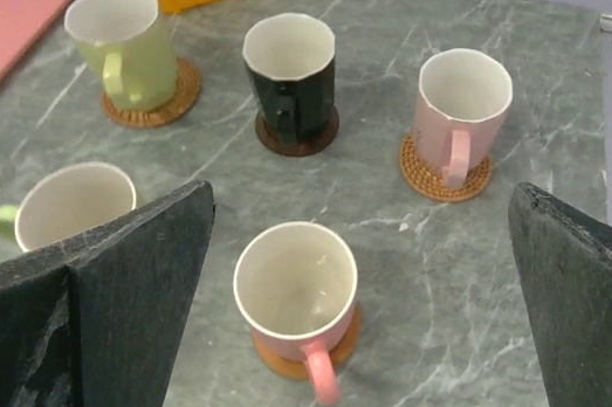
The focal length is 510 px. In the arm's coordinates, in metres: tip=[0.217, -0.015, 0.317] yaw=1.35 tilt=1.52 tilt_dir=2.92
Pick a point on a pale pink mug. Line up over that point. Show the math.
Pale pink mug: at (465, 82)
Spot straight below the gripper: (353, 394)
Offset right in the picture ~ 0.094 m
Offset up in the picture ~ 0.246 m
Picture right, in the arm's axes = (cos(yaw), sin(yaw)) = (cos(1.35), sin(1.35)) = (0.219, 0.976)
Picture up, in the arm's axes = (-sin(yaw), cos(yaw)) = (-0.976, 0.219)
Move = offset right * picture right + offset up * picture up = 0.094 * (0.219, 0.976) + 0.246 * (-0.976, 0.219) = (-0.220, 0.146) m
New position = tip + move = (0.217, -0.015) + (-0.220, 0.146) = (-0.003, 0.131) m
Length of the move = sqrt((-0.220)**2 + 0.146**2) = 0.264 m
Lined up already (within 0.02 m)? 0.264 >= 0.02, so no
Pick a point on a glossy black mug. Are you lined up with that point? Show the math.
Glossy black mug: at (289, 41)
Spot straight below the gripper: (353, 394)
Offset right in the picture ~ -0.071 m
Offset up in the picture ~ 0.283 m
Picture right, in the arm's axes = (cos(yaw), sin(yaw)) = (cos(1.35), sin(1.35)) = (0.219, 0.976)
Picture up, in the arm's axes = (-sin(yaw), cos(yaw)) = (-0.976, 0.219)
Move = offset right * picture right + offset up * picture up = -0.071 * (0.219, 0.976) + 0.283 * (-0.976, 0.219) = (-0.292, -0.007) m
New position = tip + move = (0.217, -0.015) + (-0.292, -0.007) = (-0.075, -0.022) m
Length of the move = sqrt((-0.292)**2 + (-0.007)**2) = 0.292 m
Lined up (within 0.02 m)? 0.292 >= 0.02, so no
